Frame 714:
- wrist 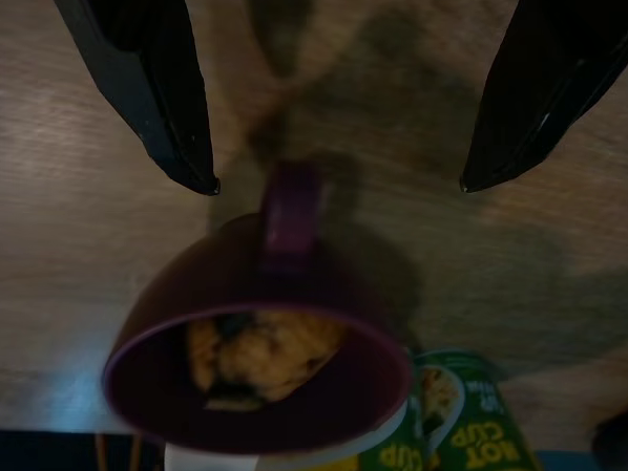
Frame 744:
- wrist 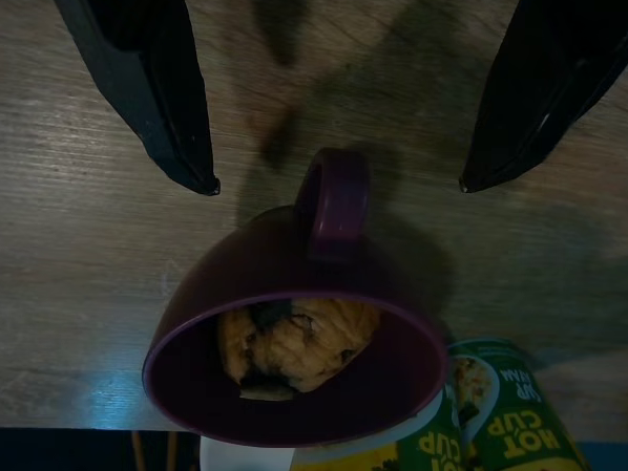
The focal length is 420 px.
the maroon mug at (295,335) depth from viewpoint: 0.150 meters
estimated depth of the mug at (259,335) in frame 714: 0.148 meters
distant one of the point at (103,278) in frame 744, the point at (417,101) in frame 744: the point at (103,278) in frame 744
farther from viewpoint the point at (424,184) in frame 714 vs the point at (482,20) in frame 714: the point at (424,184) in frame 714
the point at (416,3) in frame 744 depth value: 0.125 meters
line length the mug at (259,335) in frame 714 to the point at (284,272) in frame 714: 0.043 meters
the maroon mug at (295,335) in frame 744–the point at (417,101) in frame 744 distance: 0.094 meters
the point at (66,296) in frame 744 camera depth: 0.206 meters
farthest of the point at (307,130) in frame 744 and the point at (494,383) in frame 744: the point at (494,383) in frame 744
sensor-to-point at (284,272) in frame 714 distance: 0.115 meters
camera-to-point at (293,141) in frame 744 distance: 0.154 meters
